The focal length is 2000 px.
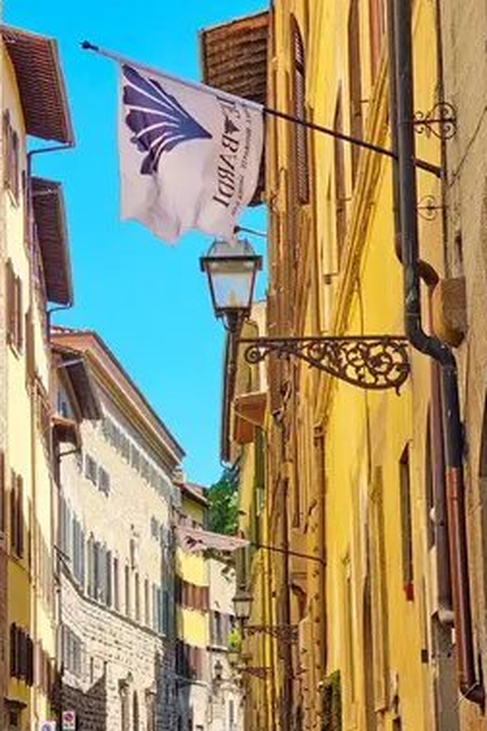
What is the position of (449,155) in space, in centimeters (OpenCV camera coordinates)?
(103, -105, 1005)

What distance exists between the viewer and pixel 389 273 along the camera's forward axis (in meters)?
14.0

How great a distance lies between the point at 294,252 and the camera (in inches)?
1294

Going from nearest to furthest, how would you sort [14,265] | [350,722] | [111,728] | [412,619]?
[412,619]
[350,722]
[14,265]
[111,728]

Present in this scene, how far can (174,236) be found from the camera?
12.8 meters

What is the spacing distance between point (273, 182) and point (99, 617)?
26.6 meters

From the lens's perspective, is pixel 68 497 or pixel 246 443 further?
pixel 246 443

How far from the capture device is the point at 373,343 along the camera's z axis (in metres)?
12.4

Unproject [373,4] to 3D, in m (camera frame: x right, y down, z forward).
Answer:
(0.98, -2.70, 15.02)

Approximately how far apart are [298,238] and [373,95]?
55.9 feet

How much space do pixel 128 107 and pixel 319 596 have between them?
1530cm

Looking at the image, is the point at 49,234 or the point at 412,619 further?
the point at 49,234

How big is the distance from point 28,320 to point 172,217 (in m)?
35.5

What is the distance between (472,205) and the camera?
9.29m

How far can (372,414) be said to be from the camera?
16.5 m

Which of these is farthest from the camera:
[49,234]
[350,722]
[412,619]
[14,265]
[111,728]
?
[111,728]

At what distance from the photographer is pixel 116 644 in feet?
243

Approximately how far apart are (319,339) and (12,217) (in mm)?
33548

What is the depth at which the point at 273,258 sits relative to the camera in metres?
47.2

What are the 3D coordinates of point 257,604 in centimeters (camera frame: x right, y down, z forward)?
(53, 874, 7301)

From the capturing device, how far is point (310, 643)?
29.8m

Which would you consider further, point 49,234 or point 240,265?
point 49,234

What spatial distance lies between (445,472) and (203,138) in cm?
339
